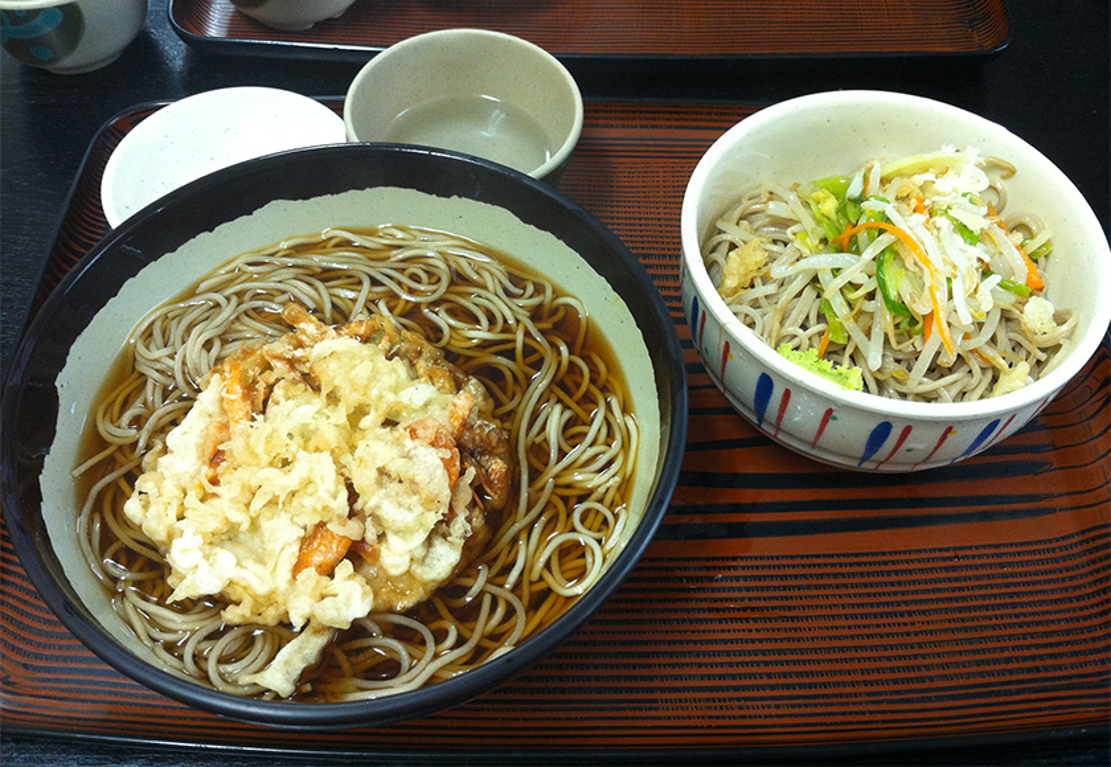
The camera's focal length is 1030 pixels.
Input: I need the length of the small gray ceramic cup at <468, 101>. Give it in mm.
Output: Roughly 81 mm.
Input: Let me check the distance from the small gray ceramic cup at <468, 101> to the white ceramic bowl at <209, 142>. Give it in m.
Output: Roughly 0.093 m.
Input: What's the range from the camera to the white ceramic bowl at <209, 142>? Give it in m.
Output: Roughly 0.363 m.
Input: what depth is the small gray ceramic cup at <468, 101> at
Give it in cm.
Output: Roughly 37.6 cm.
